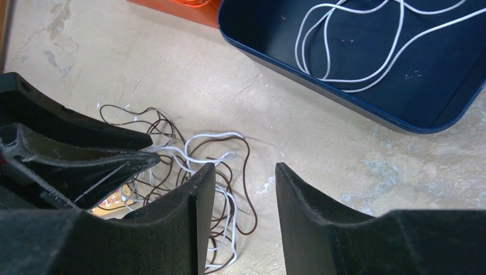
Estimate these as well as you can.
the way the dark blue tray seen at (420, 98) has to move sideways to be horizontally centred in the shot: left.
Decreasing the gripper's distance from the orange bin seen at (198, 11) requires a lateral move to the left.
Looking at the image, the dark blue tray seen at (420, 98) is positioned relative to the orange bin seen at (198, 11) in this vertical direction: down.
